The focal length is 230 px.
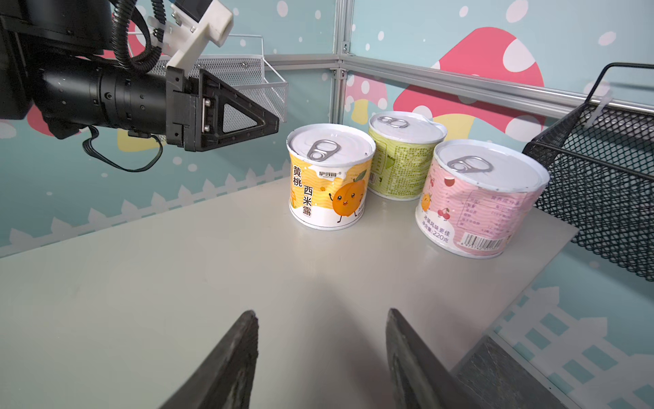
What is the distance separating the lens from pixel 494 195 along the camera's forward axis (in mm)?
152

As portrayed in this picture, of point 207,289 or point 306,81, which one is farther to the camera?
point 306,81

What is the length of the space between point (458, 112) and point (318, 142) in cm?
40.2

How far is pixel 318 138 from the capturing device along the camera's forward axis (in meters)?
0.197

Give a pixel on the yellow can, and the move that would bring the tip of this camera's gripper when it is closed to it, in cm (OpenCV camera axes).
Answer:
[331,184], offset (0.8, -5.8, 7.8)

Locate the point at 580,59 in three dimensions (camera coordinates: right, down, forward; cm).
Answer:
(35.4, -17.3, 31.2)

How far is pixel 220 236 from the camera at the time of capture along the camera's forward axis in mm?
189

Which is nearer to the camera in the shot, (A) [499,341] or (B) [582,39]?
(B) [582,39]

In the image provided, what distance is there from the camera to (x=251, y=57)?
0.522m

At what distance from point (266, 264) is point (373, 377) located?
9.3 cm

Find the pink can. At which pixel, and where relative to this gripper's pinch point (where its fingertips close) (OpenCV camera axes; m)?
(478,205), offset (0.112, -0.043, 0.068)

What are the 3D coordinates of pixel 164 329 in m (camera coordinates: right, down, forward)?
(-0.090, 0.072, 0.132)

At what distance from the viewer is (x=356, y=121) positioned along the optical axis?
0.707m

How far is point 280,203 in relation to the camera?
22.6 cm

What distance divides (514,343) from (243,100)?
2.181 feet

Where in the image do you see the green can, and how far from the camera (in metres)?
(404, 166), 0.215 metres

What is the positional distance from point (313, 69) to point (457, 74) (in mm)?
377

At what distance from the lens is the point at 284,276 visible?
0.162 meters

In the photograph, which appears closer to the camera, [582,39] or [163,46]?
[163,46]

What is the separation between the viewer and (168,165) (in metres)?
0.559

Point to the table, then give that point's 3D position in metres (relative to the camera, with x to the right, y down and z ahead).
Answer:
(177,266), at (-0.104, 0.048, 0.165)
